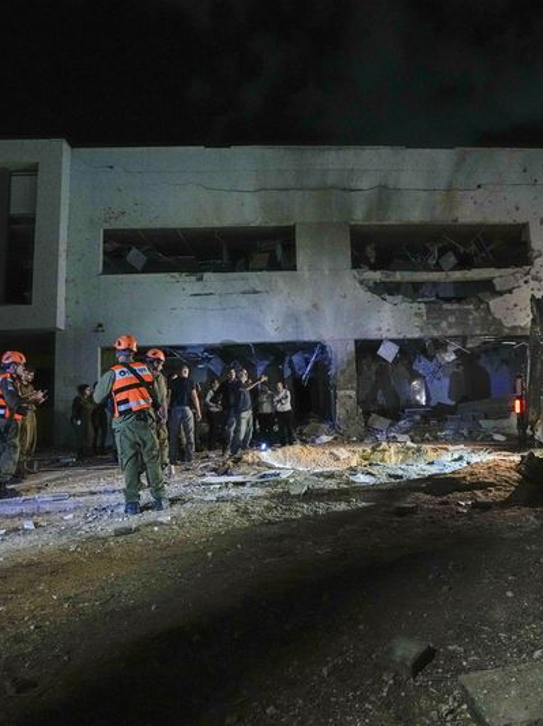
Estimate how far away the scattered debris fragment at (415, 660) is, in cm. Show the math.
Edges: (388, 654), (436, 654)
True span ≈ 20.4 cm
Span in the image = 436 - 388 = 48 px
Focal length ≈ 530 px
Depth = focal length × true span / span in the image = 530 × 20.4 / 48 = 225.2 cm
